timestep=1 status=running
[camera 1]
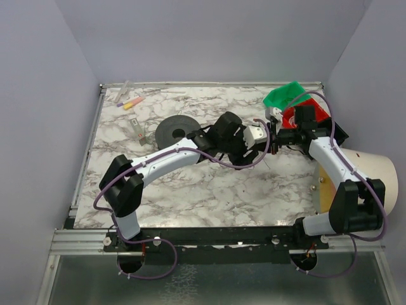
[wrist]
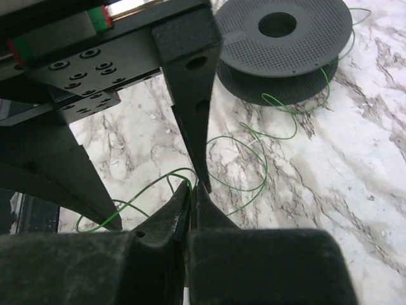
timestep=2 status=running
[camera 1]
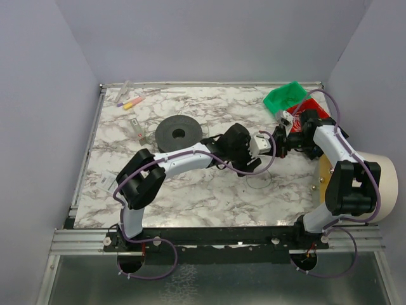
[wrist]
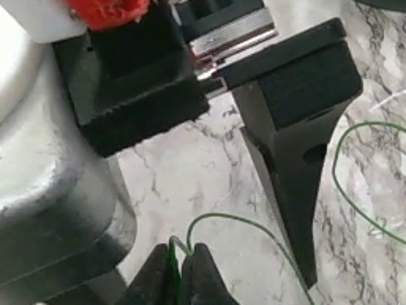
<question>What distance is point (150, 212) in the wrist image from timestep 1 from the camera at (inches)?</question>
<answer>about 13.4 inches</answer>
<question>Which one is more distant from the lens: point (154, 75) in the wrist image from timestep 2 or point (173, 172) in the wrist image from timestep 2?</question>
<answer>point (173, 172) in the wrist image from timestep 2</answer>
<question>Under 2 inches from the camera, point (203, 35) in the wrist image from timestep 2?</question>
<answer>no</answer>
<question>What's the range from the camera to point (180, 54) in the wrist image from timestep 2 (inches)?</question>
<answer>about 5.0 inches</answer>
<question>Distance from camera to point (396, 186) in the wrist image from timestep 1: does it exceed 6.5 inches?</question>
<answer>yes</answer>
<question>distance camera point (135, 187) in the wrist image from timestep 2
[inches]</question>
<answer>about 14.7 inches</answer>
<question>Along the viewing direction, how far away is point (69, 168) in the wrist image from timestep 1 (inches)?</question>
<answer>about 5.5 inches</answer>
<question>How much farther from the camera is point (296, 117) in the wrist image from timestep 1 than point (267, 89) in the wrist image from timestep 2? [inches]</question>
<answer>9.0 inches</answer>
